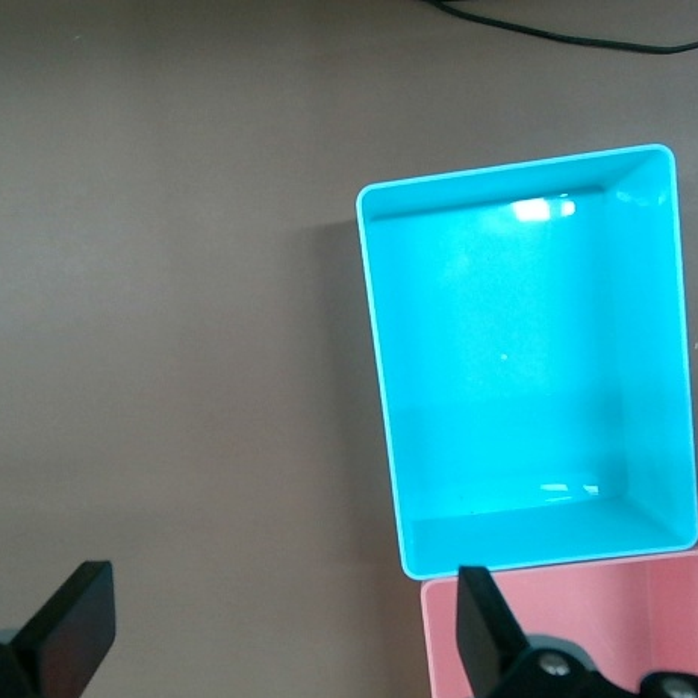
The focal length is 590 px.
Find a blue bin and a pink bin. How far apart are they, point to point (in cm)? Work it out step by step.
Blue bin: at (523, 379), depth ≈ 56.1 cm
Pink bin: at (598, 630), depth ≈ 58.3 cm
Offset in the image plane ≈ 26.7 cm
Depth offset = 58.3 - 56.1 = 2.2 cm
Distance = √(offset in the image plane² + depth offset²) = √(26.7² + 2.2²) = 26.8 cm
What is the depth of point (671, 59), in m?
0.527
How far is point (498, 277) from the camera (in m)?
0.552
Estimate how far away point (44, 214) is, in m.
0.562
